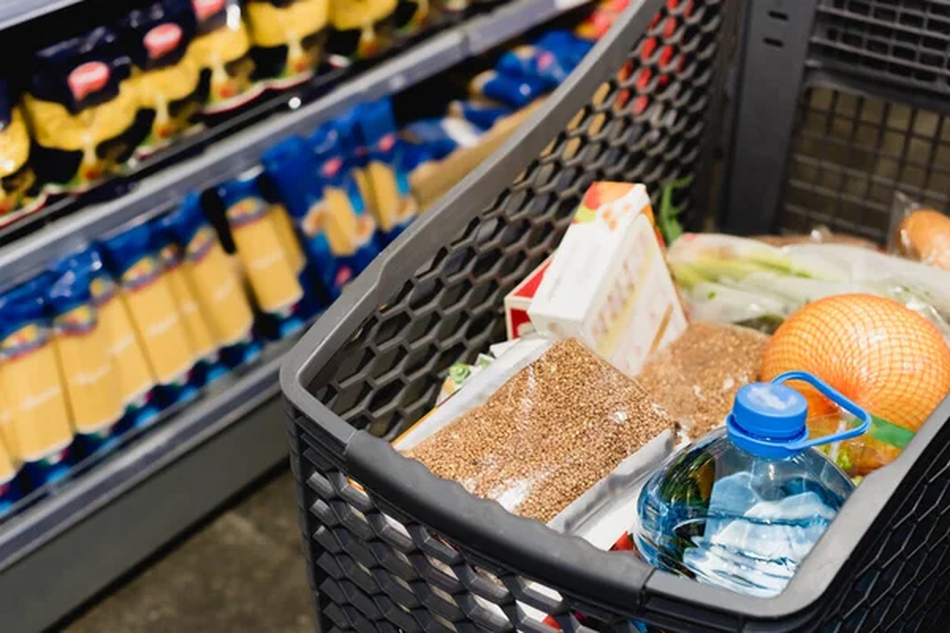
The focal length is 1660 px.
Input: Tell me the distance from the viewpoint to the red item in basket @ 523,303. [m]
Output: 1.377 metres.
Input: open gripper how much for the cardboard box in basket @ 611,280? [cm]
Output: 11.3 centimetres.
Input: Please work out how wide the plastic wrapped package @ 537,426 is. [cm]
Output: 13.6 centimetres.
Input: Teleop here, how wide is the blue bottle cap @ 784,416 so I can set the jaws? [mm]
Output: 54 millimetres.
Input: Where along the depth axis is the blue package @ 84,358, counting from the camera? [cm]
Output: 192.0 centimetres.
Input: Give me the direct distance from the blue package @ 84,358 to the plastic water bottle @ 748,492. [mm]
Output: 988 millimetres.
